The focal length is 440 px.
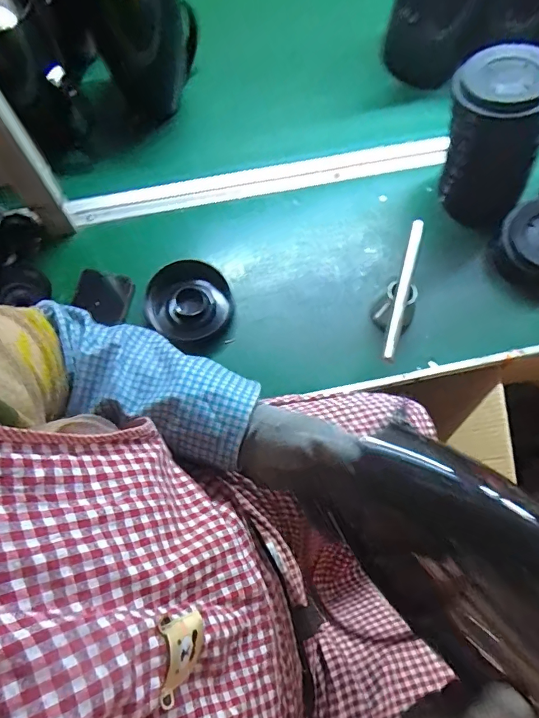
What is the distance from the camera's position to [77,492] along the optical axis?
24.8cm

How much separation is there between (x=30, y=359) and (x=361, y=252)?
504 millimetres

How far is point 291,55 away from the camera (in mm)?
809

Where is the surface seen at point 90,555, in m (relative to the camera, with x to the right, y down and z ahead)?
(-0.097, 0.108, 0.224)

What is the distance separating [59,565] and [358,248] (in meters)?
0.599

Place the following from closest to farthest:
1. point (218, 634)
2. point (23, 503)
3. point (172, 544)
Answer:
point (23, 503), point (218, 634), point (172, 544)

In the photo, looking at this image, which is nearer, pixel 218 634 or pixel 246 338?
pixel 218 634

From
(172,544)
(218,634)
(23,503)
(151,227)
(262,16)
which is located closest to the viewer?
(23,503)

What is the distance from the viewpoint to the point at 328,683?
41.6 centimetres

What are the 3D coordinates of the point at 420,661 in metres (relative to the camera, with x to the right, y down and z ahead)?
(0.170, 0.342, 0.438)

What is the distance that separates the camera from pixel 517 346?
63.5cm

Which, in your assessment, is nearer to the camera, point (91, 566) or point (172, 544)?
point (91, 566)

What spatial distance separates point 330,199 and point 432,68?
11.54 inches

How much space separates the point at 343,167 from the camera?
747 mm

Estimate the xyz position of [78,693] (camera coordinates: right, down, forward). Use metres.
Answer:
(-0.079, 0.139, 0.162)

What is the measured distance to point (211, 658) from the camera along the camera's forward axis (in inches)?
9.37

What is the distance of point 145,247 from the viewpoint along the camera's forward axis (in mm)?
681

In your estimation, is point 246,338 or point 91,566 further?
point 246,338

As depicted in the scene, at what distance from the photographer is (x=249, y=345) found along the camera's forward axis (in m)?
0.628

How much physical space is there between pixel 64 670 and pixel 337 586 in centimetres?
47.7

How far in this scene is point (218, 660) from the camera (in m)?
0.242

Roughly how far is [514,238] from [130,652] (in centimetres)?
70.6

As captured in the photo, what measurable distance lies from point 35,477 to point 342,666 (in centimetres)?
39.6
